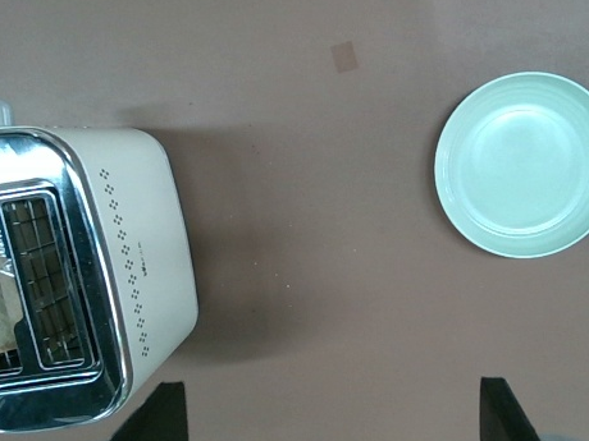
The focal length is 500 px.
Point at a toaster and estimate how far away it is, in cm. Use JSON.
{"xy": [72, 210], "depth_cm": 38.0}
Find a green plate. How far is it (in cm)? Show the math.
Pixel: (526, 156)
Endpoints: (527, 73), (527, 257)
Apparent size = 257 - 73 = 184 px
True size ≈ 19.9 cm
Distance = focal length · true size / apparent size = 500 · 19.9 / 184 = 54.1 cm
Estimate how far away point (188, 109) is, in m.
0.547
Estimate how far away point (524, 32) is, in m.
0.529
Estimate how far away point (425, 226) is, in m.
0.562
